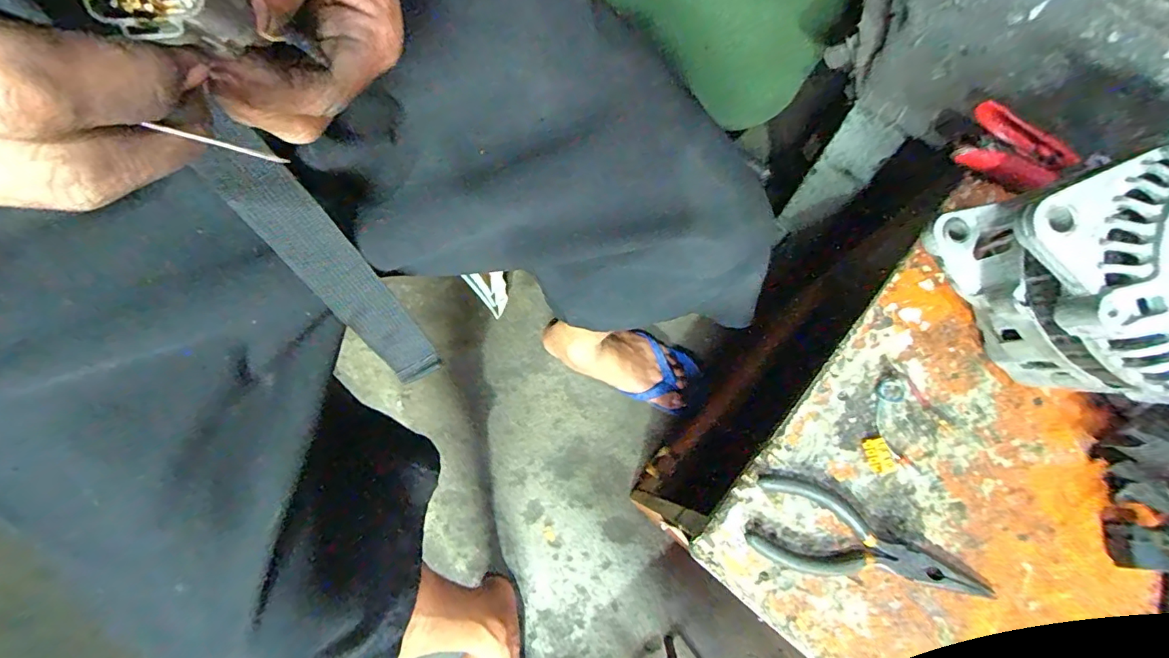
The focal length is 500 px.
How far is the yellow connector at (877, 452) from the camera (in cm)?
33.2
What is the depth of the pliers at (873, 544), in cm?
31.0
